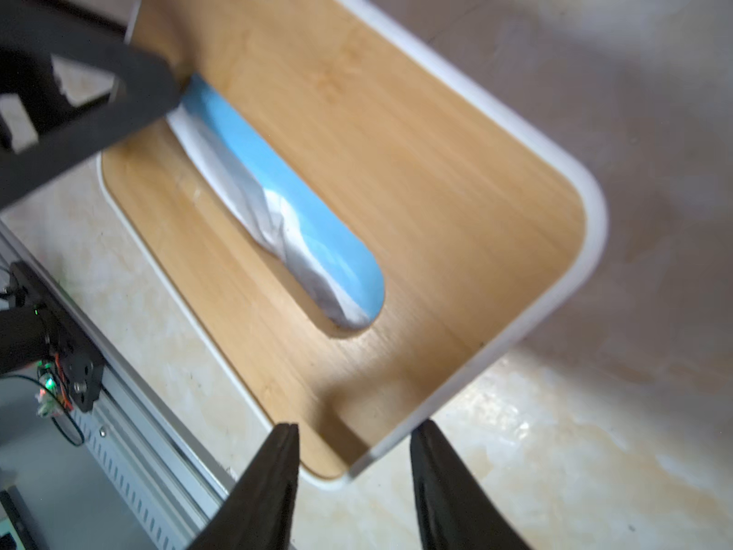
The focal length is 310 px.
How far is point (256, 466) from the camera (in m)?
0.077
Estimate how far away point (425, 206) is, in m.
0.084
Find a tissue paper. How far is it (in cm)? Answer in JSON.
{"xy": [288, 200], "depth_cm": 10.8}
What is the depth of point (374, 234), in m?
0.092
